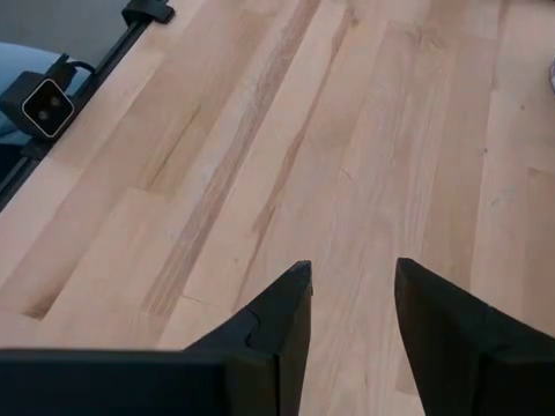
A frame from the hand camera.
Is the spot at pixel (90, 138) at less than 250 mm from the camera? (Y/N)
Answer:
N.
the depth at the spot at pixel (454, 154)?
Answer:
375 mm.
Does the gap between the lens and the spot at pixel (231, 254) exceed 700 mm? (Y/N)
Answer:
N.
Is the separation between the spot at pixel (44, 139) and the camera under 540 mm? (Y/N)
Answer:
Y.
Kindly provide the distance between the spot at pixel (44, 139) and the spot at pixel (231, 264).
Answer:
221 mm.
So is the spot at pixel (338, 172) further from the camera than 200 mm, would you say? (Y/N)
Answer:
Y.
